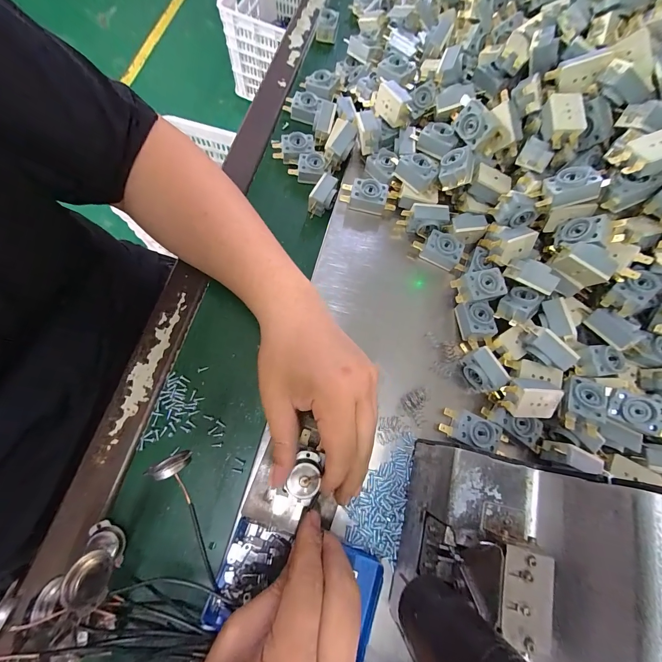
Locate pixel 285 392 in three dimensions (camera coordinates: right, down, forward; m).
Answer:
(-0.031, 0.042, 0.212)

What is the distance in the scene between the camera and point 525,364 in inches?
11.26

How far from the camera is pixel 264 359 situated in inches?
8.96

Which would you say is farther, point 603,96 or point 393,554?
point 603,96

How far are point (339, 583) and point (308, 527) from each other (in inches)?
1.34

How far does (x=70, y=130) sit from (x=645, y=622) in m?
0.406

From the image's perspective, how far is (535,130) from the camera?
0.304 meters

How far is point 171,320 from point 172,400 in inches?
3.05

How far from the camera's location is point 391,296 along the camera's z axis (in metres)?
0.311

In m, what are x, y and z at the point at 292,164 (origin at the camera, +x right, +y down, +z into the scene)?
(-0.045, -0.193, 0.365)

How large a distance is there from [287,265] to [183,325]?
126 mm

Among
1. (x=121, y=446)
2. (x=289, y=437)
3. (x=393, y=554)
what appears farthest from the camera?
(x=121, y=446)

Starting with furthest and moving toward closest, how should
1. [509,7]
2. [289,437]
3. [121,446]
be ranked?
[509,7]
[121,446]
[289,437]

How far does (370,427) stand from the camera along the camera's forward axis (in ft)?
0.687

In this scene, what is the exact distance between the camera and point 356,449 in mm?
203

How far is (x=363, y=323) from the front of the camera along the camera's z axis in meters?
0.298

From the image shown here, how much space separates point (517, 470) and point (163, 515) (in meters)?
0.269

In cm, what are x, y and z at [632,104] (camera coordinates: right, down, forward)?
(26.8, -20.1, 27.9)

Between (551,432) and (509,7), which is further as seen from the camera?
(509,7)

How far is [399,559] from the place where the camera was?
0.805ft

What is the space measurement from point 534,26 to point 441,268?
0.255 meters

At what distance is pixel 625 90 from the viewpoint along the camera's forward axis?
0.906 ft

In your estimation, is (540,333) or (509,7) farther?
(509,7)
